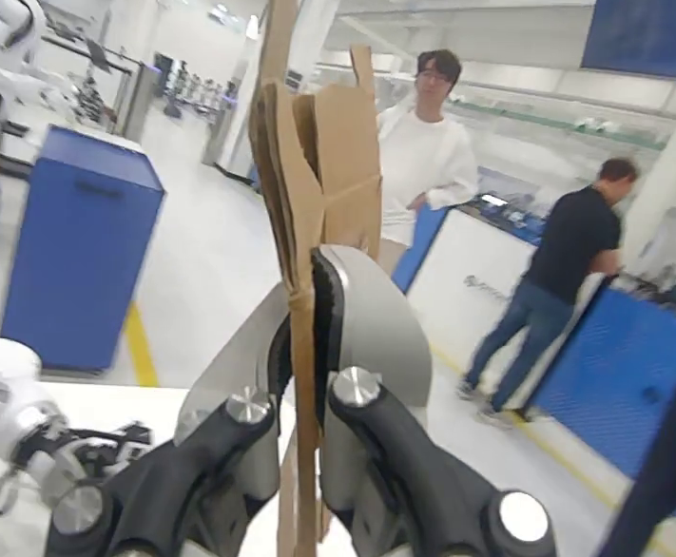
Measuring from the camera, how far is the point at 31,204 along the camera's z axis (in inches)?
50.62

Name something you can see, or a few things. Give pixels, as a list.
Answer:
- carton (315,150)

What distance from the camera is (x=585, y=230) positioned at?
8.781 feet

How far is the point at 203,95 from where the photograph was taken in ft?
19.70

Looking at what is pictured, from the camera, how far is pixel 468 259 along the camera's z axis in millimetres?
3770

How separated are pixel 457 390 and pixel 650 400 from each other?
109.1 cm

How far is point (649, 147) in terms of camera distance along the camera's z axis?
379.4cm

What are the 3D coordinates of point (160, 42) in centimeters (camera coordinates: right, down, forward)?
(-232.0, -320.8, 578.4)

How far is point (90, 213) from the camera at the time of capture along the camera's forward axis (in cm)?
138.3

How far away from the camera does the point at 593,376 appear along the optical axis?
2.98 metres

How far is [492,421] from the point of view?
3.07 metres

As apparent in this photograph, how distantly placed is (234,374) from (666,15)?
12.871 ft

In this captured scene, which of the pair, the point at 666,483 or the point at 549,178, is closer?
the point at 666,483

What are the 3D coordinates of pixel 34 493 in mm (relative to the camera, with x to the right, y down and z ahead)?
(-387, 279, 539)

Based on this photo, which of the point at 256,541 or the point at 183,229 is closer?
the point at 256,541

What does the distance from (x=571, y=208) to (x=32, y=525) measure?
114.28 inches

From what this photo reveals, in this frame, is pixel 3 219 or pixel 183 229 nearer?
pixel 3 219

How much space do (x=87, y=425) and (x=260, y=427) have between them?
73.6cm
